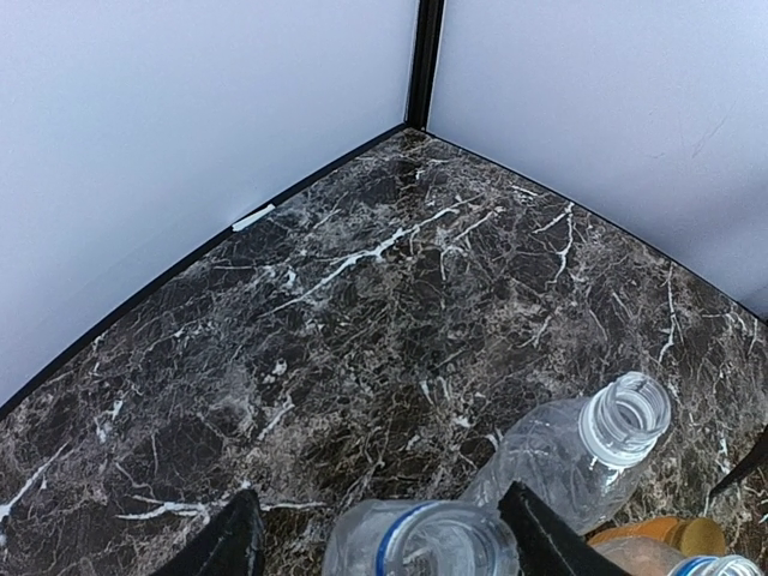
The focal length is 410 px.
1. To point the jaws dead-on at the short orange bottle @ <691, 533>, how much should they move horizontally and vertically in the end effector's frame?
You'd move 17.8 cm right and 10.3 cm down.
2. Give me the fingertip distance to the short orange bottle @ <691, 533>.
It measures 20.7 cm.
